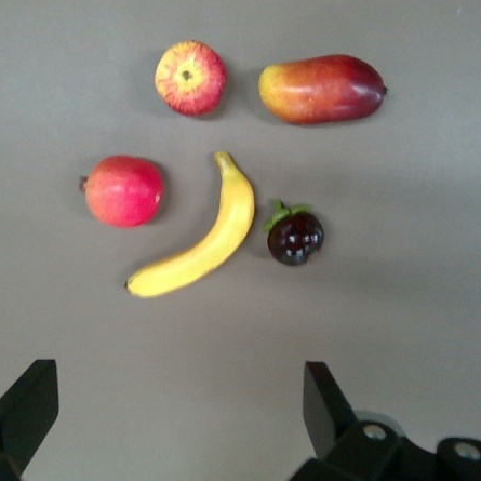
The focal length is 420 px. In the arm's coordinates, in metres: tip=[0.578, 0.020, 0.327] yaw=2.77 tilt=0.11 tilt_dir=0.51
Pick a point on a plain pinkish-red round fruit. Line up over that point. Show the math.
Plain pinkish-red round fruit: at (122, 188)
Where the gripper would land: (216, 236)
Error right in the image ≈ -0.090 m
Error up in the image ≈ 0.056 m
Image right, in the arm's axes = (cos(yaw), sin(yaw)) = (cos(2.77), sin(2.77)) = (-0.932, 0.363)
Image up, in the arm's axes = (-sin(yaw), cos(yaw)) = (-0.363, -0.932)
Move = error right × image right + error up × image up = -0.090 × (-0.932, 0.363) + 0.056 × (-0.363, -0.932) = (0.064, -0.085) m
New position = tip + move = (0.578, 0.020) + (0.064, -0.085) = (0.642, -0.065) m
Length of the move = √(0.064² + (-0.085)²) = 0.106 m
Already lined up (within 0.02 m)? 0.106 ≥ 0.02, so no
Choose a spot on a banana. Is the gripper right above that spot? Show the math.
Banana: at (177, 270)
Where the gripper would land: (216, 236)
Error right in the image ≈ -0.043 m
Error up in the image ≈ -0.039 m
Image right, in the arm's axes = (cos(yaw), sin(yaw)) = (cos(2.77), sin(2.77)) = (-0.932, 0.363)
Image up, in the arm's axes = (-sin(yaw), cos(yaw)) = (-0.363, -0.932)
Move = error right × image right + error up × image up = -0.043 × (-0.932, 0.363) + (-0.039) × (-0.363, -0.932) = (0.054, 0.021) m
New position = tip + move = (0.578, 0.020) + (0.054, 0.021) = (0.632, 0.041) m
Length of the move = √(0.054² + 0.021²) = 0.058 m
Lined up (within 0.02 m)? 0.058 ≥ 0.02, so no
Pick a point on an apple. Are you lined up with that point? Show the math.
Apple: at (189, 72)
Where the gripper would land: (216, 236)
Error right in the image ≈ -0.021 m
Error up in the image ≈ 0.164 m
Image right, in the arm's axes = (cos(yaw), sin(yaw)) = (cos(2.77), sin(2.77)) = (-0.932, 0.363)
Image up, in the arm's axes = (-sin(yaw), cos(yaw)) = (-0.363, -0.932)
Move = error right × image right + error up × image up = -0.021 × (-0.932, 0.363) + 0.164 × (-0.363, -0.932) = (-0.040, -0.160) m
New position = tip + move = (0.578, 0.020) + (-0.040, -0.160) = (0.538, -0.140) m
Length of the move = √((-0.040)² + (-0.160)²) = 0.165 m
Lined up (within 0.02 m)? 0.165 ≥ 0.02, so no
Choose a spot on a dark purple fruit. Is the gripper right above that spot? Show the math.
Dark purple fruit: at (295, 231)
Where the gripper would land: (216, 236)
Error right in the image ≈ 0.083 m
Error up in the image ≈ 0.008 m
Image right, in the arm's axes = (cos(yaw), sin(yaw)) = (cos(2.77), sin(2.77)) = (-0.932, 0.363)
Image up, in the arm's axes = (-sin(yaw), cos(yaw)) = (-0.363, -0.932)
Move = error right × image right + error up × image up = 0.083 × (-0.932, 0.363) + 0.008 × (-0.363, -0.932) = (-0.080, 0.023) m
New position = tip + move = (0.578, 0.020) + (-0.080, 0.023) = (0.498, 0.043) m
Length of the move = √((-0.080)² + 0.023²) = 0.083 m
Lined up (within 0.02 m)? 0.083 ≥ 0.02, so no
